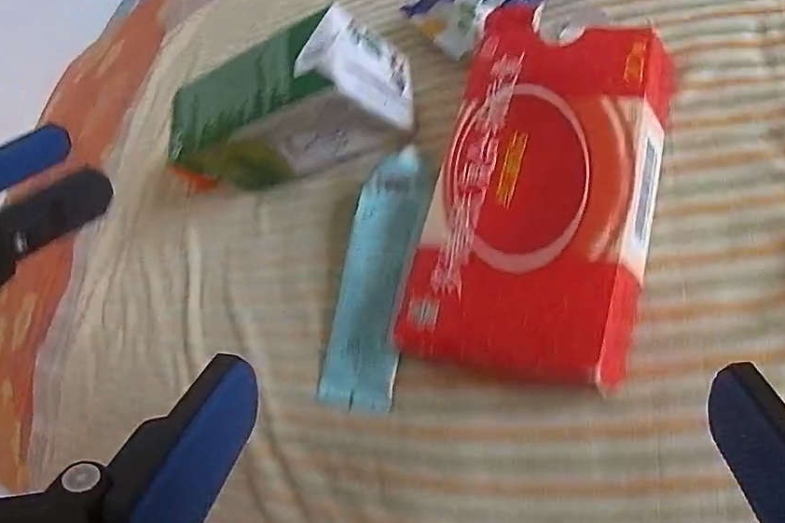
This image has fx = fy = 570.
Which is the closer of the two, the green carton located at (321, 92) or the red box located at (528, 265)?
The red box is nearer.

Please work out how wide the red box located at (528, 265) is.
My estimate is 7.8 cm.

